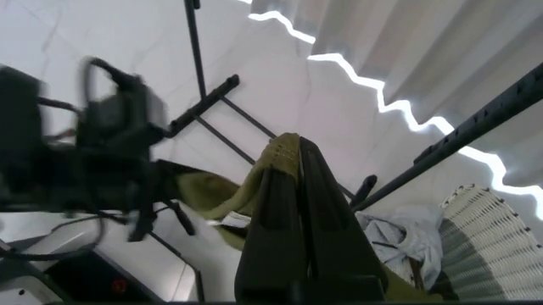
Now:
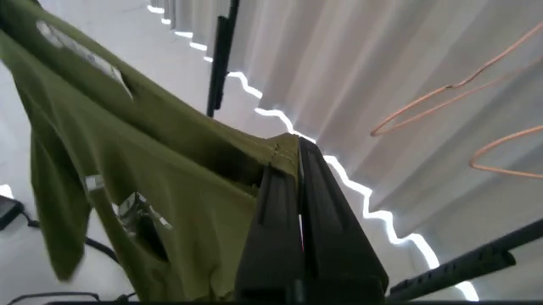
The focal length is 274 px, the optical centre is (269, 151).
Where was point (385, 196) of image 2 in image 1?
[400, 84]
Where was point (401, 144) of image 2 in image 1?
[413, 18]
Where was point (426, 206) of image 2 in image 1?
[445, 83]
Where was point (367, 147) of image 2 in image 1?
[374, 33]
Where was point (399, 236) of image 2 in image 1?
[419, 122]
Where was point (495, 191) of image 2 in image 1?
[526, 45]
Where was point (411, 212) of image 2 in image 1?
[429, 95]
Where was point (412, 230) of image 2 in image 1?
[433, 113]
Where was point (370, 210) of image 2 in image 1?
[385, 103]
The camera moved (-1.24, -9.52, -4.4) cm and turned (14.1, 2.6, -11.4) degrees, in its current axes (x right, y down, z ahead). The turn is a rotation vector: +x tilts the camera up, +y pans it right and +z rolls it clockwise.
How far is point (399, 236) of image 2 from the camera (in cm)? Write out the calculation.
Same point in image 1: (419, 122)
Lens distortion: small
Corrected for the turn = (419, 122) rotated by (-14.1, -2.6, 11.4) degrees = (402, 218)
Disparity in y = 218 - 236 = -18 px
Pixels from centre = 218 - 151 = 67 px
Depth = (focal length × move down - pixels from centre × move ahead) / disparity = (274 × (-9.52) - 67 × (-4.4)) / (-18) = (-2608.48 - (-294.8)) / (-18) = -2313.68 / (-18) = 128.5 cm
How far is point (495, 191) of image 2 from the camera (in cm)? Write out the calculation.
Same point in image 1: (526, 45)
Lens distortion: too large to triangulate
Depth ≈ 95.7 cm
